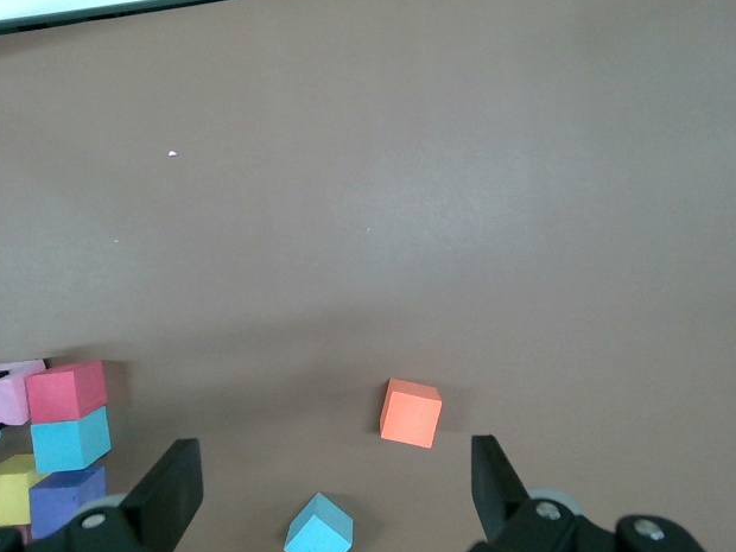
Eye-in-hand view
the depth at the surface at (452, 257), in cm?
~59.4 cm
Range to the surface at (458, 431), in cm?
~60.5 cm
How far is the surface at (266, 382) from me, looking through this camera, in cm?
~60.6 cm
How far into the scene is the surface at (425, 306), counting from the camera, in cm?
~59.8 cm
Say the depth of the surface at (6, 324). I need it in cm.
~60.7 cm
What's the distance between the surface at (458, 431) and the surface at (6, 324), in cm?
~61.8 cm
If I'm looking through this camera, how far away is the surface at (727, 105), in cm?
~57.9 cm
